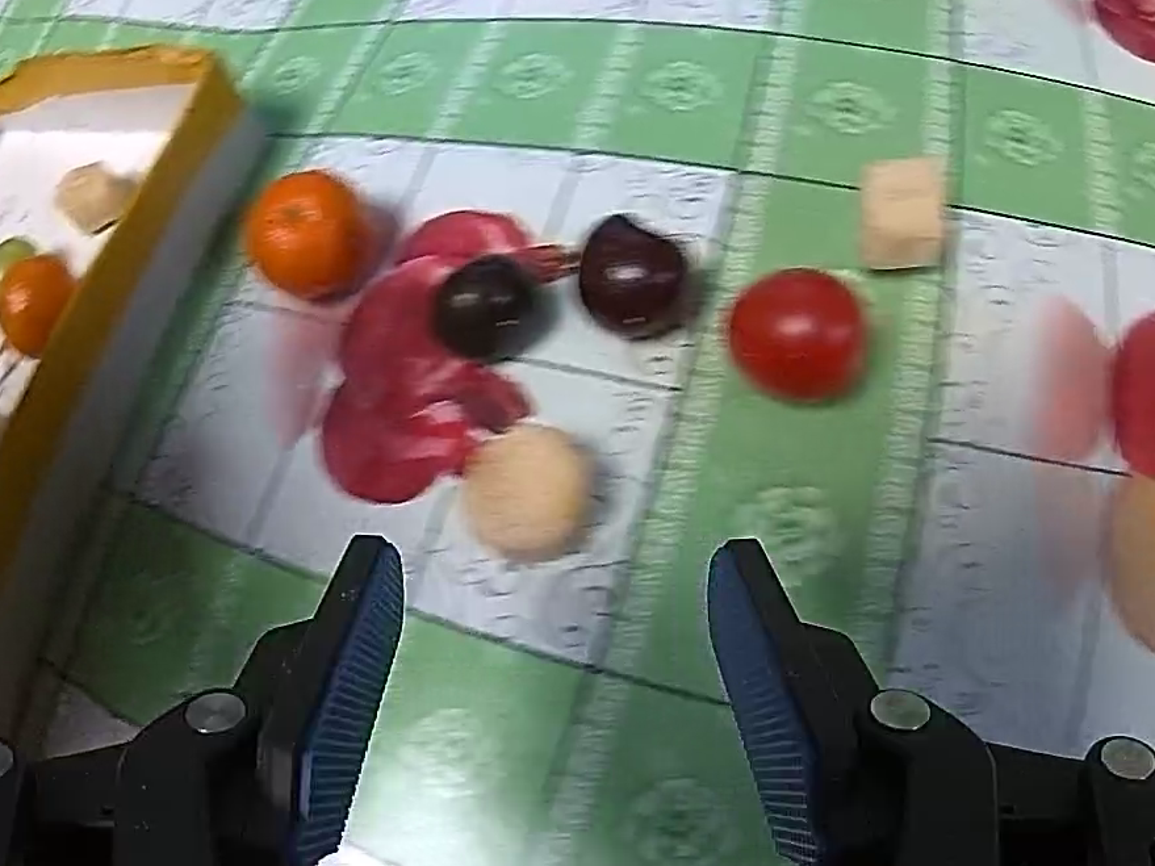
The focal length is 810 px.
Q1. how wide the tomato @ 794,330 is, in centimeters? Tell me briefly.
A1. Around 3.0 cm across.

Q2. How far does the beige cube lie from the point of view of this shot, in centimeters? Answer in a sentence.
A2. The beige cube sits about 17.5 cm away.

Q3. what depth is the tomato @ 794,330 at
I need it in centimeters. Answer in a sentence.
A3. I'd say 16.5 cm.

